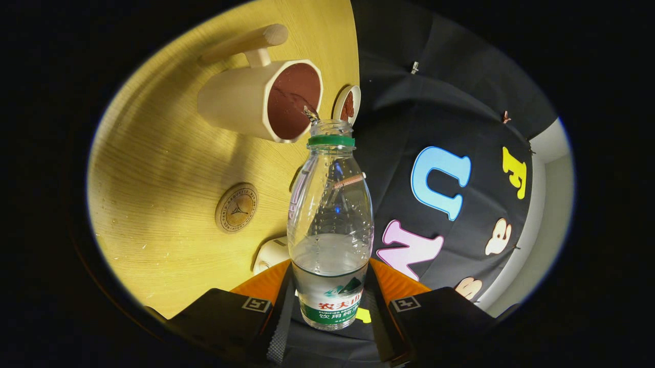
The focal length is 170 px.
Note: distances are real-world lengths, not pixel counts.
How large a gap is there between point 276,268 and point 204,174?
0.579 ft

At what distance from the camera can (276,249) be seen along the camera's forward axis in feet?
1.10

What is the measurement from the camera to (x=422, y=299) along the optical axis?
62 millimetres

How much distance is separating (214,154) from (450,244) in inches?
33.91

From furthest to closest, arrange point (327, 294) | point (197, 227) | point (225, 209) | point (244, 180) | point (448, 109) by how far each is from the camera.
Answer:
point (448, 109)
point (244, 180)
point (225, 209)
point (197, 227)
point (327, 294)

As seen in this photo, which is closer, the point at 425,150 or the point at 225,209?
the point at 225,209

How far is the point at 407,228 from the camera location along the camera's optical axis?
24.26 inches

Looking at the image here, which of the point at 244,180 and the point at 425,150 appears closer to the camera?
the point at 244,180

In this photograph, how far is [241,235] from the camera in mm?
292

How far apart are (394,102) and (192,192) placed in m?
0.89

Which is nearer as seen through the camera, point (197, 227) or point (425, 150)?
point (197, 227)

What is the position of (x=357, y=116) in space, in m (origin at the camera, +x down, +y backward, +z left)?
(-0.402, -0.720, -0.119)

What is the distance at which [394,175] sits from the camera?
25.65 inches

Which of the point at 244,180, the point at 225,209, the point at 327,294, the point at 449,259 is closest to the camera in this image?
the point at 327,294

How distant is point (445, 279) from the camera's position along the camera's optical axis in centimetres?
55.7

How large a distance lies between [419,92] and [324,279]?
988mm

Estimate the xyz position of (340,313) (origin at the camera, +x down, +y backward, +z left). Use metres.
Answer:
(0.115, -0.100, -0.006)

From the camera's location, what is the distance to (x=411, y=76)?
0.62m

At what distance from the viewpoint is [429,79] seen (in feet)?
1.94

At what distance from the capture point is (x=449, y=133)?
0.63 metres

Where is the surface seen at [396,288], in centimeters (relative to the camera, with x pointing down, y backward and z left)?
(7.2, -8.4, -4.1)

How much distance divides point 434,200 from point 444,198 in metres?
0.05

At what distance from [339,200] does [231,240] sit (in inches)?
11.06
